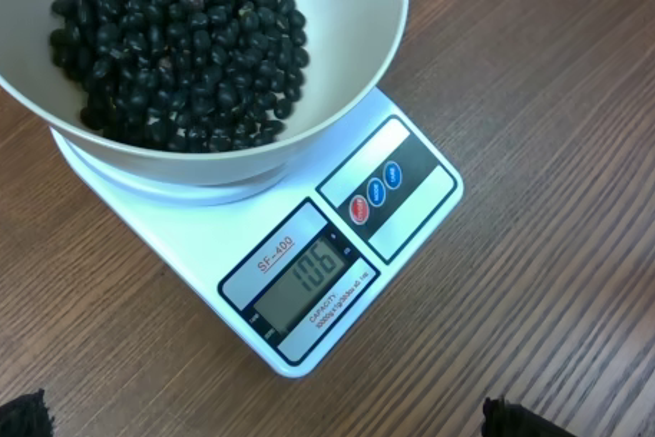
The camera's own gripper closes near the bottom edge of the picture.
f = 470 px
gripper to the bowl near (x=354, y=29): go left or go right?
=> Right
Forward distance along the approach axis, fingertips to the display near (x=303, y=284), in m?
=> Around 0.135 m
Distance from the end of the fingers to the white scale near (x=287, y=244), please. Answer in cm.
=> Around 14.6 cm
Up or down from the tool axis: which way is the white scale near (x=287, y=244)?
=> Down
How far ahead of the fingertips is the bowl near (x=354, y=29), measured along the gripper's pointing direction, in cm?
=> Around 16.8 cm
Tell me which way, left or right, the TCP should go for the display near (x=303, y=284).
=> Right
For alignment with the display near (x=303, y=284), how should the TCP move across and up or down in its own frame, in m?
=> Right by 0.013 m / down by 0.043 m
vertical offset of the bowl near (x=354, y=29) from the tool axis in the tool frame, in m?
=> Up by 0.073 m
